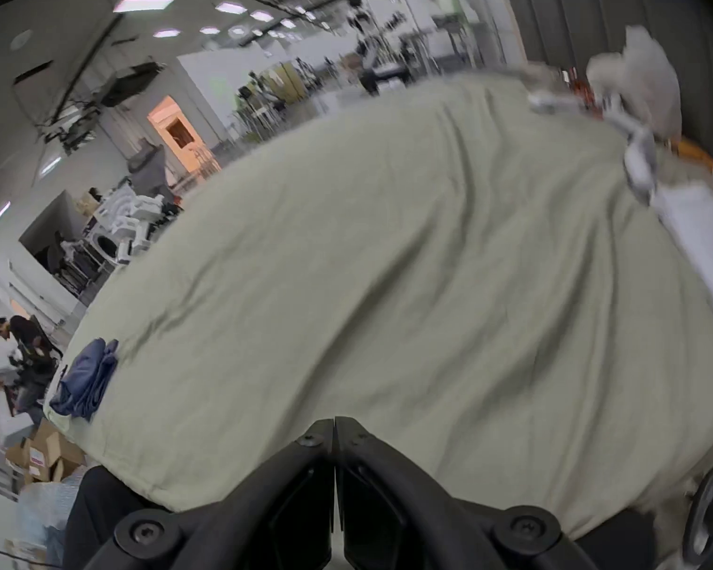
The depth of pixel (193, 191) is 102.5 cm.
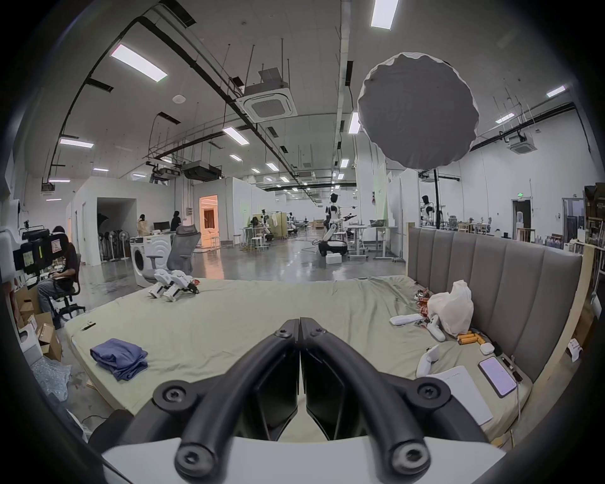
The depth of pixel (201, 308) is 81.4 cm.
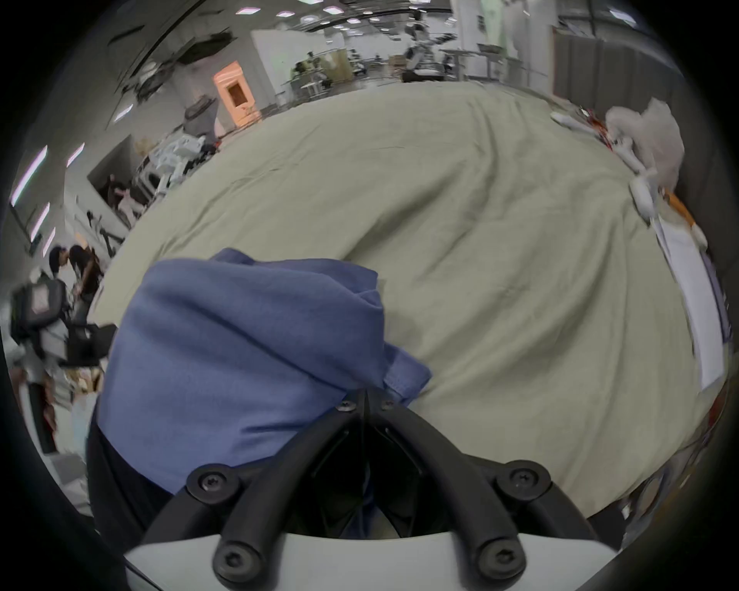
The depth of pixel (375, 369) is 10.8 cm.
